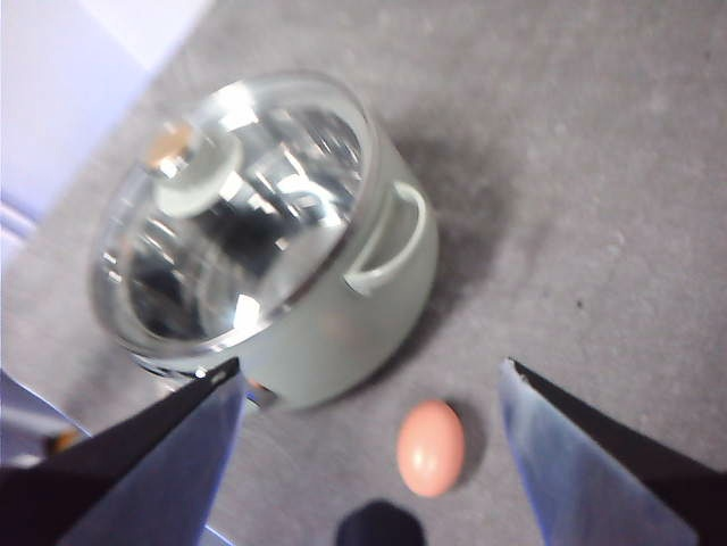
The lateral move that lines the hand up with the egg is 3.6 cm to the right.
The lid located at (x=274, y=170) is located 34.3 cm from the end effector's fingertips.
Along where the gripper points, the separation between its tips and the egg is 14.2 cm.
